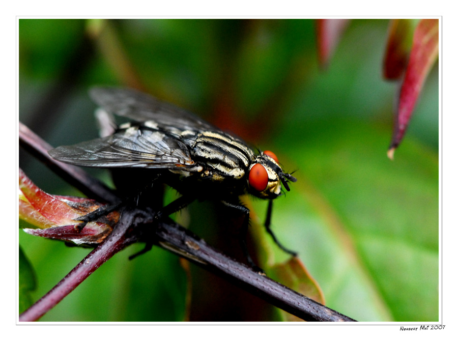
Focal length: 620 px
- At what distance from the camera does the dark plant stem at (169, 242) appear?
- 0.032 m
- please estimate depth for the red-tinged leaf at (415, 76)
- 0.037 m
- Guess how far the green leaf at (363, 220) is from the lens.
- 0.044 m
- camera to the fly distance pls
- 0.038 m
